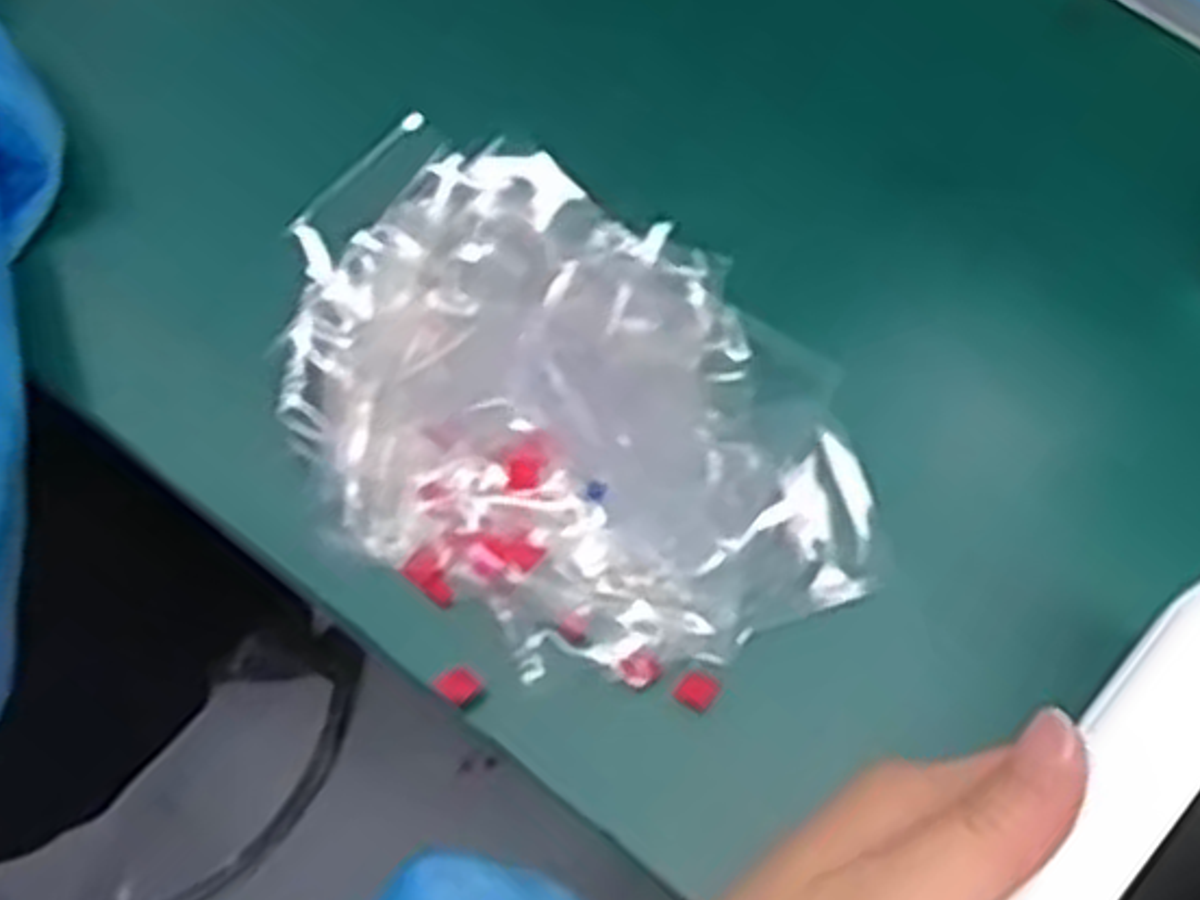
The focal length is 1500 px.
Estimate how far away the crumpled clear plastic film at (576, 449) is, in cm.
41.5
